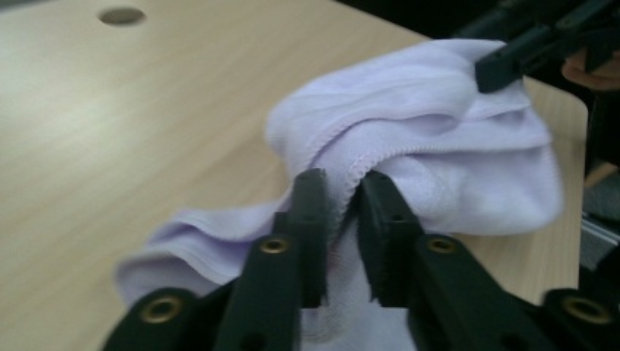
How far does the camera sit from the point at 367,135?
Maybe 138 mm.
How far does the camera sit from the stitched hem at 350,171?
Maybe 120 mm.
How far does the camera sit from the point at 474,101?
Maybe 183 mm.
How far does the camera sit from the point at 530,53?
Maybe 177 mm.
